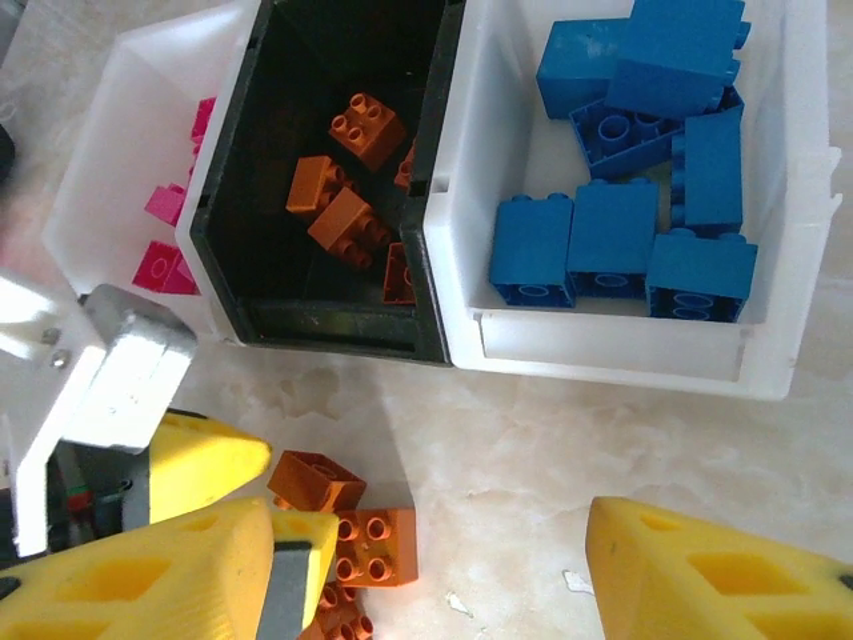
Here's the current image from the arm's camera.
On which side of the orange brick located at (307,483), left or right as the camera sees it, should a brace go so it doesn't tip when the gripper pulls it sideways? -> right
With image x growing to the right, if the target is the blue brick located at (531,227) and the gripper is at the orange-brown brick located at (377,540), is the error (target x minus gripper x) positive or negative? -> positive
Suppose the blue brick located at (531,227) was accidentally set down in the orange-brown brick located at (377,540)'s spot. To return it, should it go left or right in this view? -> right
